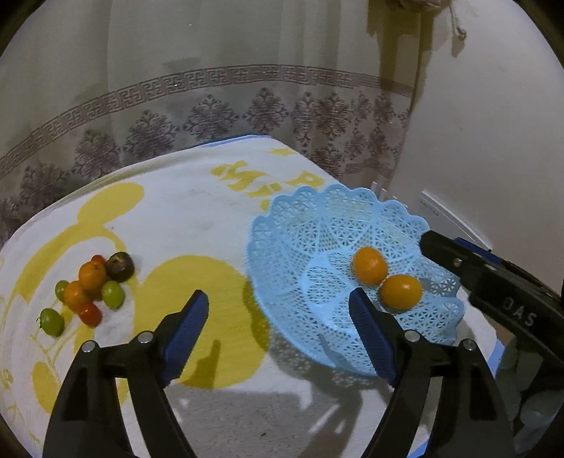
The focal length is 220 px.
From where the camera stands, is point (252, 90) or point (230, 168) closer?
point (230, 168)

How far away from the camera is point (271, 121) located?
1.916 ft

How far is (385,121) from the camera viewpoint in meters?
0.802

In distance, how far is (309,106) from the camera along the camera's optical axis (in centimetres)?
48.9

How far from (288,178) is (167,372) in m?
0.331

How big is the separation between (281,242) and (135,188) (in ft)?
1.028

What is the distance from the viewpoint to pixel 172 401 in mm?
128

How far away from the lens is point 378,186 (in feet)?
3.270

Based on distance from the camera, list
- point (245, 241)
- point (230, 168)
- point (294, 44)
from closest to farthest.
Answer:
point (245, 241) → point (230, 168) → point (294, 44)

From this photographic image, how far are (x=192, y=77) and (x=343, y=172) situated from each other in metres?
0.699

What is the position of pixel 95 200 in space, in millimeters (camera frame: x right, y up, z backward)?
(-363, 58, -312)

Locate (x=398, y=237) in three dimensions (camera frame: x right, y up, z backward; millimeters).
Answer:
(143, -10, -244)

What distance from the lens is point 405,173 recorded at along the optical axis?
0.892 m

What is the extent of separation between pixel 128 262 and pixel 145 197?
0.152m

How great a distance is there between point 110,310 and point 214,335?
132mm

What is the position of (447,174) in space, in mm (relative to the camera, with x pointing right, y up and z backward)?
(689, 232, -708)

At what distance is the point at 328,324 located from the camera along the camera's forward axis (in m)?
0.184

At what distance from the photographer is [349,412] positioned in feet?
0.424

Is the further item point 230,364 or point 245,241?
point 245,241

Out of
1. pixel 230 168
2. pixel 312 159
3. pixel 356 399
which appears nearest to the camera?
pixel 356 399

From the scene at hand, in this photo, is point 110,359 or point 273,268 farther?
point 273,268

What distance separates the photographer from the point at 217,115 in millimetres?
488

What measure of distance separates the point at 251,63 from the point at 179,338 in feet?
1.902
